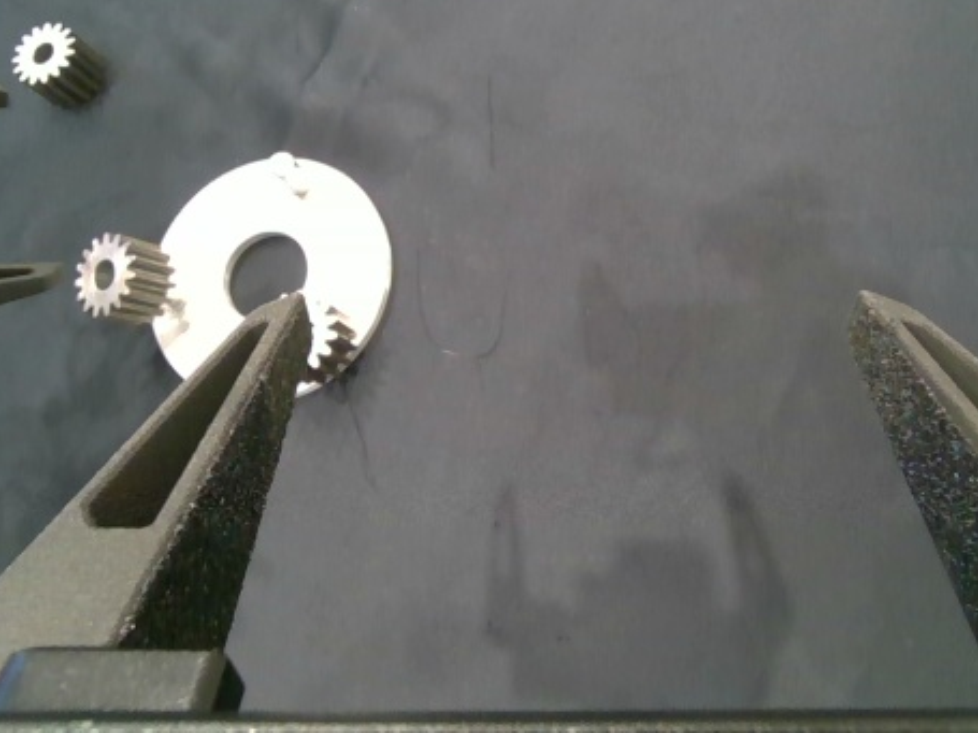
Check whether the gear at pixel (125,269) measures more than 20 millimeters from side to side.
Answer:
Yep.
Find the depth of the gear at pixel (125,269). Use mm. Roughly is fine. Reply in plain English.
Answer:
That's 354 millimeters.
